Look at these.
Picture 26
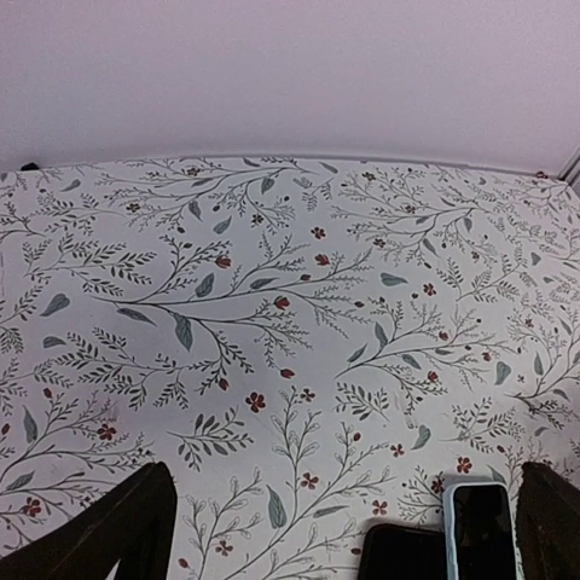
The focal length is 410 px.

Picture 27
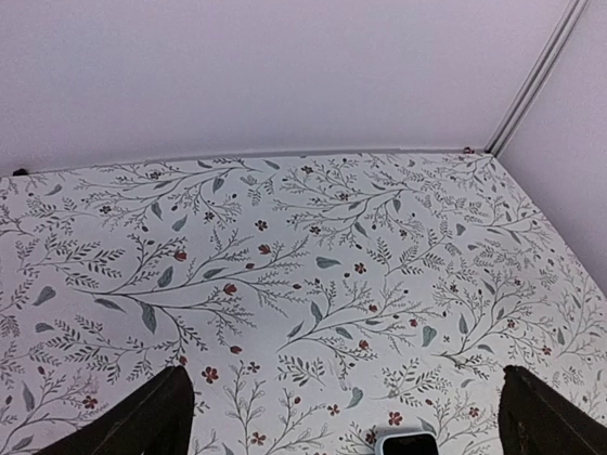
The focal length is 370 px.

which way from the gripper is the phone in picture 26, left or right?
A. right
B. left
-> A.
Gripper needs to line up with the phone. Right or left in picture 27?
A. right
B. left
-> A.
